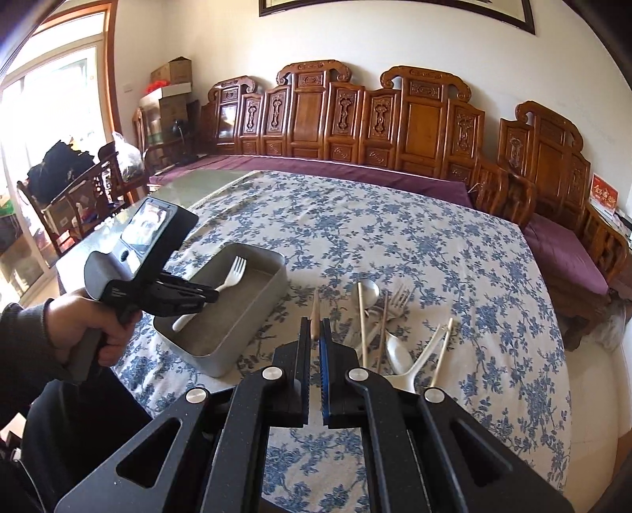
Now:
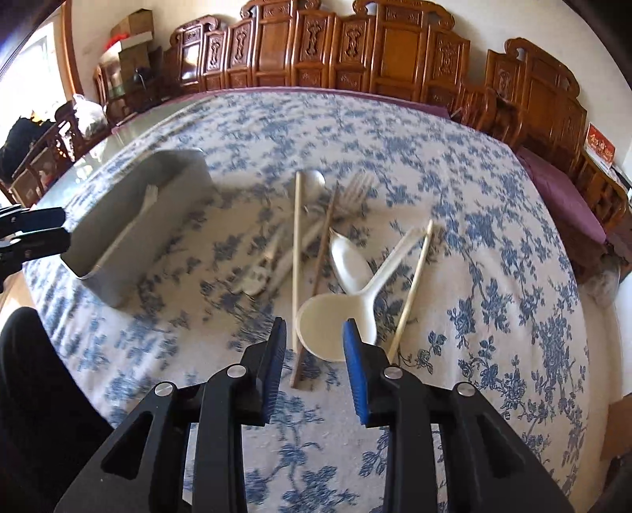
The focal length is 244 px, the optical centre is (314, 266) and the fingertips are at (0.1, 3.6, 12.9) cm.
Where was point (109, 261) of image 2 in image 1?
[222, 345]
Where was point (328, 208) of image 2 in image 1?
[383, 313]
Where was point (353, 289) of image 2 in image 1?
[401, 371]
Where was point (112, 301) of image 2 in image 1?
[214, 372]
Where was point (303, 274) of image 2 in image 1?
[368, 362]
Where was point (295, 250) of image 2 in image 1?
[363, 346]
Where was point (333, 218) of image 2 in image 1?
[386, 321]
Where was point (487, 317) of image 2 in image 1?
[486, 384]
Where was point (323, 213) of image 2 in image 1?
[378, 316]
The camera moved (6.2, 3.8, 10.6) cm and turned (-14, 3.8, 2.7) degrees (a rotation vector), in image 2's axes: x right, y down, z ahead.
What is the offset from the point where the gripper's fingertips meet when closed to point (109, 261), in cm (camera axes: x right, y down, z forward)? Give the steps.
Same point in image 1: (222, 345)
Lens distortion: too large to triangulate
Depth ~ 15.9 cm
Right of the camera ~ -18.2 cm
Down from the camera ~ -0.5 cm
From the fingertips = (right, down, depth) - fingertips = (-18.2, -0.5, 15.9) - (0.1, 3.6, 12.9) = (-18.3, -4.1, 3.0) cm
Between the fingers? no
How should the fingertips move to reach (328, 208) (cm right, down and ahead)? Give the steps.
Same point in image 1: (383, 313)
Lens distortion: too large to triangulate
Depth ~ 25.3 cm
Right of the camera ~ 1.5 cm
Down from the camera ~ -6.2 cm
From the fingertips = (right, down, depth) - fingertips = (1.5, -6.2, 25.3) - (0.1, 3.6, 12.9) = (1.4, -9.8, 12.4) cm
Between the fingers? no
